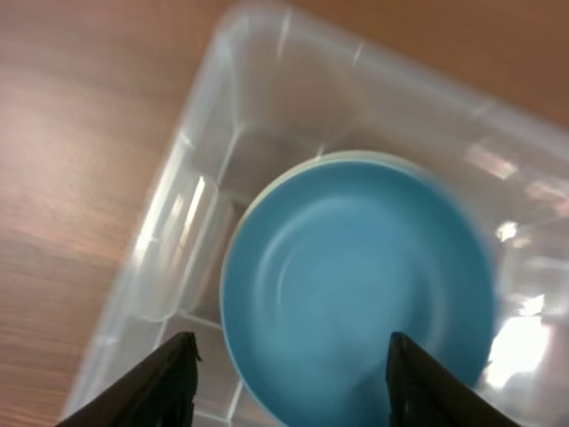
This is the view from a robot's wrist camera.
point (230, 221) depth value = 0.335 meters
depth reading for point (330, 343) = 0.311 meters
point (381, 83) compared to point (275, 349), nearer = point (381, 83)
